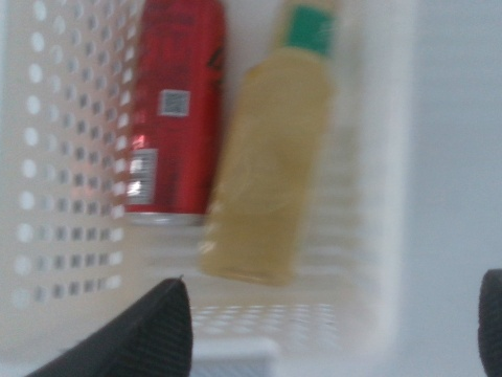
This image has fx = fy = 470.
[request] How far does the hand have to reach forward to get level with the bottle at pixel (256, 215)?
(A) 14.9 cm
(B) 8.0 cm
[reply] (A) 14.9 cm
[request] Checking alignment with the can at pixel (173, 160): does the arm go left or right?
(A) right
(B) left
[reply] (B) left
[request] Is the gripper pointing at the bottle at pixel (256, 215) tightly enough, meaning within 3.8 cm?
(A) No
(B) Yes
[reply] (A) No
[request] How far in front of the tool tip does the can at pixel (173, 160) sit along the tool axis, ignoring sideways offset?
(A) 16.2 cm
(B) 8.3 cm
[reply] (A) 16.2 cm
